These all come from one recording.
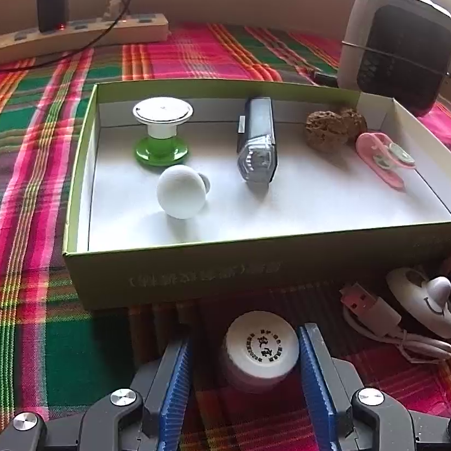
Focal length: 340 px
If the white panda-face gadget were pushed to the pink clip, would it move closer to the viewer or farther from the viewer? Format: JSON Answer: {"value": "farther"}
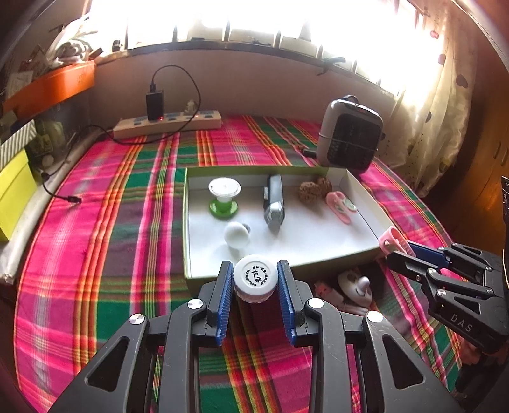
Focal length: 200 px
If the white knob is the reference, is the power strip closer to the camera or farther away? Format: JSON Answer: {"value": "farther"}
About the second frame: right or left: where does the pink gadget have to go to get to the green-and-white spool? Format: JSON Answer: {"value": "left"}
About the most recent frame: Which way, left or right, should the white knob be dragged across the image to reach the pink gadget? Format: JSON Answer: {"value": "right"}
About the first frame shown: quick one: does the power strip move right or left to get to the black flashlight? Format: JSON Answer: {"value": "right"}
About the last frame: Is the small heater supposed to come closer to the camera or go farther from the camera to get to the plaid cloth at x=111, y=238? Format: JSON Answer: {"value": "closer"}
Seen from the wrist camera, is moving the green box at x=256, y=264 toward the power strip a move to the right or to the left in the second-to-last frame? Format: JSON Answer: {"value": "left"}
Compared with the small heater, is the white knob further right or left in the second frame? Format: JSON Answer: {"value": "left"}
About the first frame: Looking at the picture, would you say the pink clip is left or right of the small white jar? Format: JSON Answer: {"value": "right"}
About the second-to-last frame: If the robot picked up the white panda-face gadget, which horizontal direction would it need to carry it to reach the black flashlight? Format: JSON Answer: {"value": "left"}
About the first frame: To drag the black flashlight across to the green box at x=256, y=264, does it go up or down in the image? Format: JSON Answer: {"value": "down"}
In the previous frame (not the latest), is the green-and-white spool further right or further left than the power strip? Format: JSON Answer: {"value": "right"}
